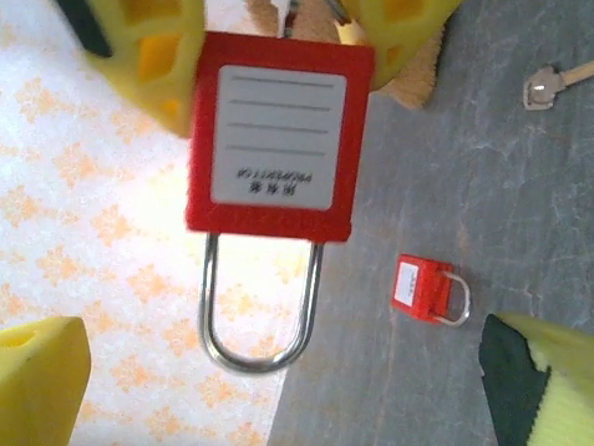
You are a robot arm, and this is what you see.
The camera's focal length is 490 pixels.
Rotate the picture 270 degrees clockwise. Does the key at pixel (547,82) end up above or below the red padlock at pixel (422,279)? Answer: Above
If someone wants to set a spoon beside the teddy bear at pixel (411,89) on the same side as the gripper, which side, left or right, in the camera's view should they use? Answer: Left
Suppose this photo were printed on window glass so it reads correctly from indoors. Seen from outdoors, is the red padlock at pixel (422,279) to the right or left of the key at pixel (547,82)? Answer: Right
